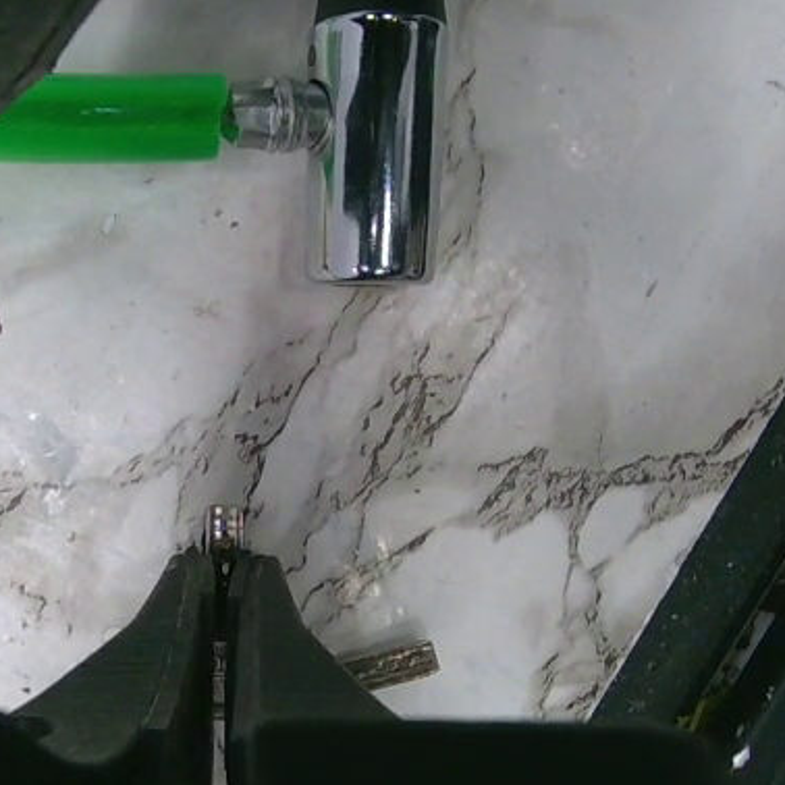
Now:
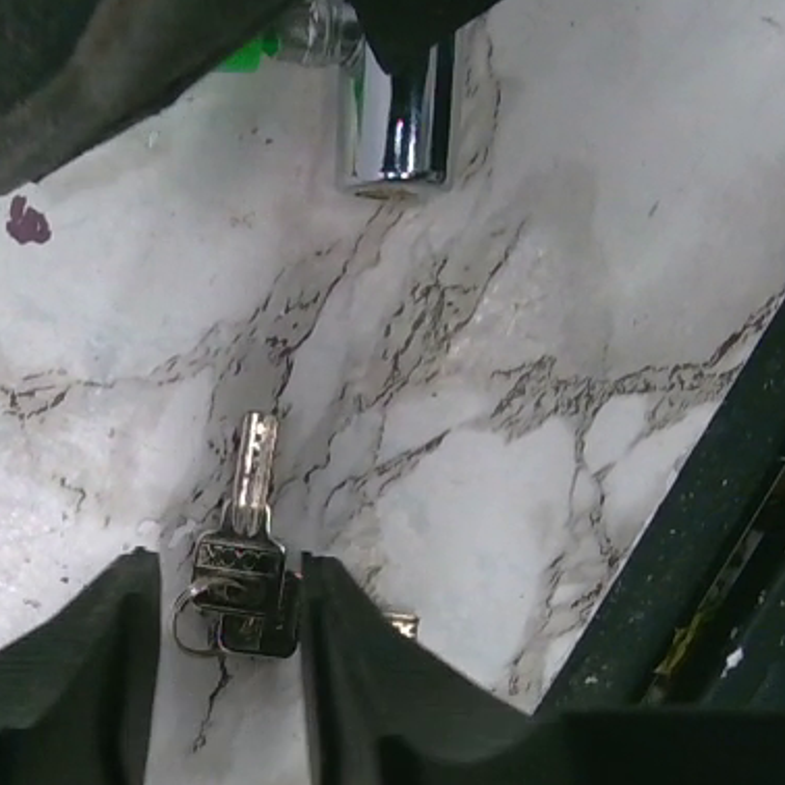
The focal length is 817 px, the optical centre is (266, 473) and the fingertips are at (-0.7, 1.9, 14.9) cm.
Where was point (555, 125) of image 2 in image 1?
[544, 201]
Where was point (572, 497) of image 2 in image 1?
[566, 595]
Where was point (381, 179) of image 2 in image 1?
[354, 276]
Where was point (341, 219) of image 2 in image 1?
[314, 306]
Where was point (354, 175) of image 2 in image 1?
[325, 268]
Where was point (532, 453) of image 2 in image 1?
[523, 550]
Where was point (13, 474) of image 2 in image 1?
out of view
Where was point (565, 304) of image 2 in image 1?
[557, 392]
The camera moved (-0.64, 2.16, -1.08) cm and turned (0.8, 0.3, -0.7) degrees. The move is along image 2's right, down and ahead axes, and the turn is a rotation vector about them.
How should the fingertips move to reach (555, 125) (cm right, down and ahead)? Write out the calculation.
Same point in image 1: (544, 201)
Lens distortion: small
With the camera's turn undone = (544, 201) rotated by (-0.8, -0.3, 0.7) degrees = (541, 217)
Shift in y = 217 - 125 = 92 px
Pixels from centre = 217 - 473 = -256 px
Depth = (focal length * move down - pixels from centre * move ahead) / shift = (817 * 2.16 - (-256) * (-1.08)) / 92 = (1764.72 - 276.48) / 92 = 1488.24 / 92 = 16.2 cm
Right of the camera = (x - centre x) * depth / focal length = (555 - 266) * 16.2 / 817 = 5.7 cm
Down from the camera = (y - centre y) * depth / focal length = (125 - 473) * 16.2 / 817 = -6.9 cm
From the fingertips = (right, down, depth) - fingertips = (5.7, -6.9, 16.2) - (-0.7, 1.9, 14.9) = (6.4, -8.8, 1.3) cm
Between the fingers? no
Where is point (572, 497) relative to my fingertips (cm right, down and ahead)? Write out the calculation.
Same point in image 1: (566, 595)
Lens distortion: small
With the camera's turn undone = (566, 595) rotated by (-0.8, -0.3, 0.7) degrees = (560, 610)
Shift in y = 610 - 497 = 113 px
Pixels from centre = 610 - 473 = 137 px
Depth = (focal length * move down - pixels from centre * move ahead) / shift = (817 * 2.16 - 137 * (-1.08)) / 113 = (1764.72 - (-147.96)) / 113 = 1912.68 / 113 = 16.9 cm
Right of the camera = (x - centre x) * depth / focal length = (572 - 266) * 16.9 / 817 = 6.3 cm
Down from the camera = (y - centre y) * depth / focal length = (497 - 473) * 16.9 / 817 = 0.5 cm
From the fingertips = (right, down, depth) - fingertips = (6.3, 0.5, 16.9) - (-0.7, 1.9, 14.9) = (7.0, -1.4, 2.0) cm
Between the fingers? no
